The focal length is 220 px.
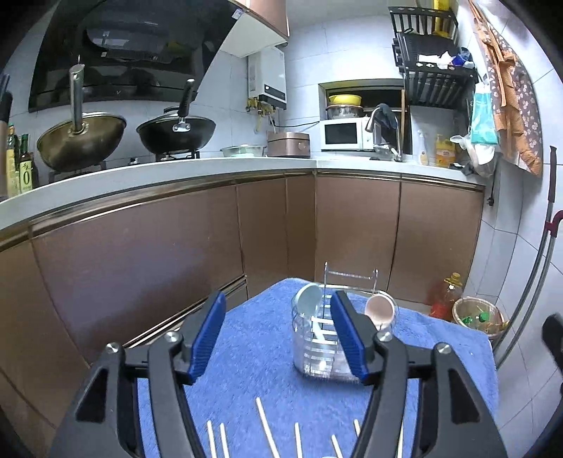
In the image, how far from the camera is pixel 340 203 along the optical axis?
1.092 m

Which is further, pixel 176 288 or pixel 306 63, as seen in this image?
pixel 306 63

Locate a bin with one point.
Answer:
(475, 315)

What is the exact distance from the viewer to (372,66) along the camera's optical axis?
1149 millimetres

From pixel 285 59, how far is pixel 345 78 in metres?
0.613

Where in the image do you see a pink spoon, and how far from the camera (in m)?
(379, 310), 0.261 m

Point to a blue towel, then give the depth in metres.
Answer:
[260, 356], 0.345 metres

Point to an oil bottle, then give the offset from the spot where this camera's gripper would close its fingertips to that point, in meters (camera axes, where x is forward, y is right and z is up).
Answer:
(447, 294), offset (0.617, 0.777, -0.231)

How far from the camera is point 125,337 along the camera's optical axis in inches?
14.43

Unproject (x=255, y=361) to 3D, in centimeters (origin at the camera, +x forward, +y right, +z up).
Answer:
(33.1, -4.1, -21.8)

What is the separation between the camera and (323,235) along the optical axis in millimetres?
1201

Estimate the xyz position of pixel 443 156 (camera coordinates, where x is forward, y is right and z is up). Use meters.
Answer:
(1.041, 1.081, 0.527)

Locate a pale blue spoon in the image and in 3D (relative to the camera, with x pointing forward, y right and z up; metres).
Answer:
(307, 298), at (0.287, 0.039, -0.085)

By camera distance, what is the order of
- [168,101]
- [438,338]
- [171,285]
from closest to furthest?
[438,338]
[171,285]
[168,101]

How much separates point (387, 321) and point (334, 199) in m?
0.918

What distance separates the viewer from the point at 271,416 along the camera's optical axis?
0.226m

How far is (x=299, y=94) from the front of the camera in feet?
4.987

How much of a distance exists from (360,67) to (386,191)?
3.710 feet

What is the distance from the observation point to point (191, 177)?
0.488m

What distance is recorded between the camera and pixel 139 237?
0.396 metres

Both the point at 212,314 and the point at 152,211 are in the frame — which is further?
the point at 152,211

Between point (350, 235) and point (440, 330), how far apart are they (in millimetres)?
803
